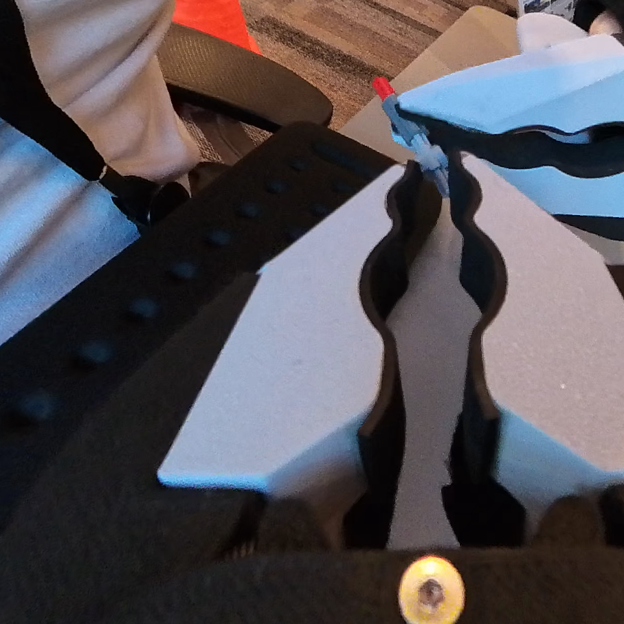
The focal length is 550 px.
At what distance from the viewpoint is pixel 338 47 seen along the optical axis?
1.783 meters

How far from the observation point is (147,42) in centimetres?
26.7

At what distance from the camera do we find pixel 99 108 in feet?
0.799

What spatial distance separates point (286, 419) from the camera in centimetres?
7.7

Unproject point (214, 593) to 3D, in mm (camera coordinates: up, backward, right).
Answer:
(-24, -59, -7)

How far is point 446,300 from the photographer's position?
0.268 m

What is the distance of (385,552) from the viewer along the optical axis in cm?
5.9

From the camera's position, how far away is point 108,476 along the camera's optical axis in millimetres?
76

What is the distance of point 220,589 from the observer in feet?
0.195

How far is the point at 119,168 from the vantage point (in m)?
0.259
